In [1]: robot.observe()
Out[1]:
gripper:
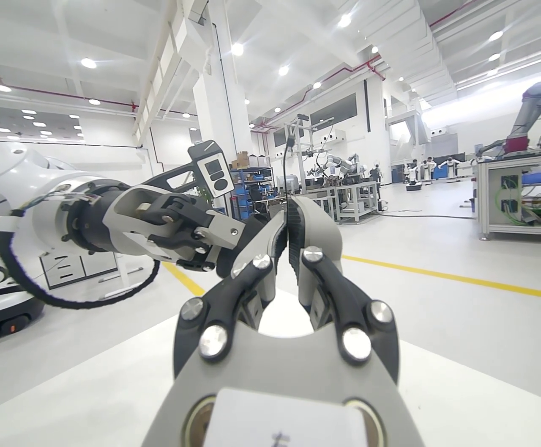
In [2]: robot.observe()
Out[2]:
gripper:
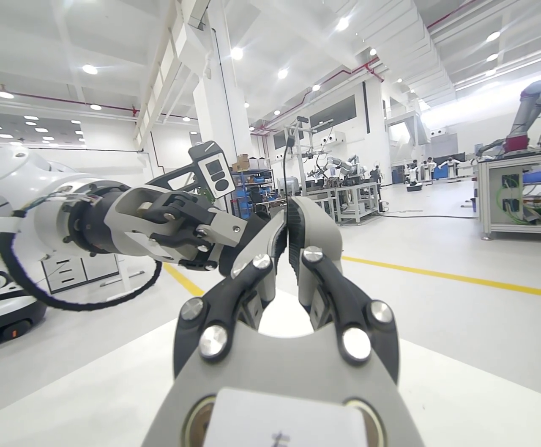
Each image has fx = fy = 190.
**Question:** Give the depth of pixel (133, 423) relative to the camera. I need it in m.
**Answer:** 0.3 m.

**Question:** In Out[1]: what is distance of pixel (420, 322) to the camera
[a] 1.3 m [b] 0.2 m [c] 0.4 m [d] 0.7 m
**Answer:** [a] 1.3 m

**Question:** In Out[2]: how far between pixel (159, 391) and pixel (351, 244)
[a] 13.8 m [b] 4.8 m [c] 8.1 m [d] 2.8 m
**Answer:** [d] 2.8 m

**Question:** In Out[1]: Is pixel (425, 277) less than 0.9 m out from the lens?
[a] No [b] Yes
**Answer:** [a] No

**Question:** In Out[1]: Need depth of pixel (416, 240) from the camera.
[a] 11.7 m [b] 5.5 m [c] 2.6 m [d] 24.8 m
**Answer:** [c] 2.6 m

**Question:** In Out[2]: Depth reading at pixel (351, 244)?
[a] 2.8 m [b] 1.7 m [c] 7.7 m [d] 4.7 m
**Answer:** [a] 2.8 m

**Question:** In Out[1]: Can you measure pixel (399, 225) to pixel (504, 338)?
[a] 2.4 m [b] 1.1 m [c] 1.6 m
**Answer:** [a] 2.4 m

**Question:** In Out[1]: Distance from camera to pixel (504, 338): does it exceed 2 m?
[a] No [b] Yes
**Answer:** [a] No

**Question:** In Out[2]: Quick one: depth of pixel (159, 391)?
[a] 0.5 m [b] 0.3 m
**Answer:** [b] 0.3 m

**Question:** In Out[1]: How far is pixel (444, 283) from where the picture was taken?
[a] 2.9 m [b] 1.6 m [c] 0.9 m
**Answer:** [b] 1.6 m

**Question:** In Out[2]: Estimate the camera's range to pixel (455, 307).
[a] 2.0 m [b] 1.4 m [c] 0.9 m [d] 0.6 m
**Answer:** [b] 1.4 m

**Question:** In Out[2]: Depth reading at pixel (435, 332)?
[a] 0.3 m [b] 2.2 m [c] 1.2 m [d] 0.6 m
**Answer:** [c] 1.2 m

